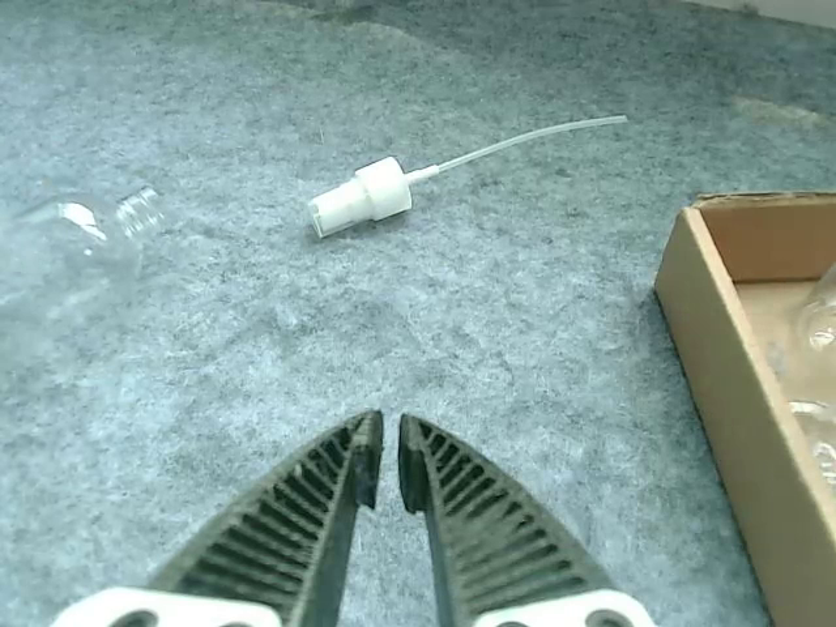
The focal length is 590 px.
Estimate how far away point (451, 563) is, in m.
0.086
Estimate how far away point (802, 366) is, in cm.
20.6
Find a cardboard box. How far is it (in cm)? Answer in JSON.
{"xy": [747, 255], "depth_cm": 21.7}
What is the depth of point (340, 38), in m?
0.348
